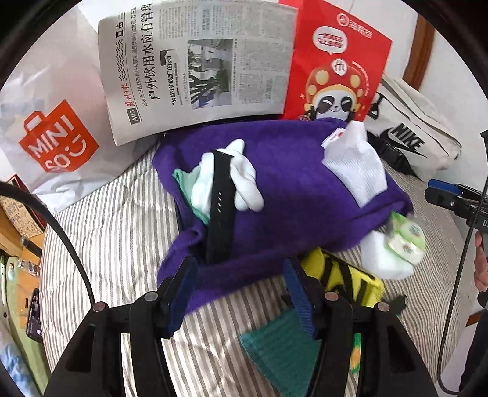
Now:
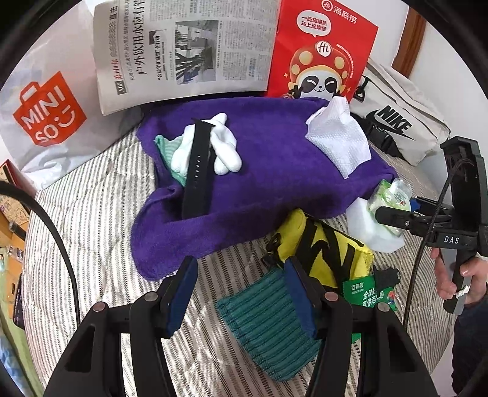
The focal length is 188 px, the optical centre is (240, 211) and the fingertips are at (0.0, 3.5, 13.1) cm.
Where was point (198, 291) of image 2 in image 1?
[222, 326]
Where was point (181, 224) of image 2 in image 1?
[209, 270]
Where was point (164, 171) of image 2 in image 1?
[185, 209]
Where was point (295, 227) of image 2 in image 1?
[313, 268]
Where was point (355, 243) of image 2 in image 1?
[367, 277]
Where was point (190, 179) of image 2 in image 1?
[212, 218]
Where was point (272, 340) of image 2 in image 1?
[290, 368]
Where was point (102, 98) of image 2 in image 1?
[114, 128]
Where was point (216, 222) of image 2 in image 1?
[241, 267]
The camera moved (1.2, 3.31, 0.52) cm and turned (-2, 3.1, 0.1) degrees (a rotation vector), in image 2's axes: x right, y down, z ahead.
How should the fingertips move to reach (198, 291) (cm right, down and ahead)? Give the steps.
In image 1: (222, 326)
Lens distortion: too large to triangulate
Depth by eye ≈ 14.9 cm
Right of the camera ≈ -3.7 cm
Down from the camera ≈ 6.9 cm
Offset = (right, down, depth) − fingertips = (-3.7, 6.9, 14.9) − (0.0, 3.5, 13.1) = (-3.7, 3.4, 1.8) cm
Would closing now pinch that exact spot? no
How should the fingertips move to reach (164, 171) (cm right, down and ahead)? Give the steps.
In image 1: (185, 209)
Lens distortion: too large to triangulate
Depth by eye ≈ 18.1 cm
Right of the camera ≈ -8.0 cm
Down from the camera ≈ -4.2 cm
Offset = (right, down, depth) − fingertips = (-8.0, -4.2, 18.1) − (0.0, 3.5, 13.1) = (-8.0, -7.7, 5.0) cm
Would closing now pinch that exact spot? no
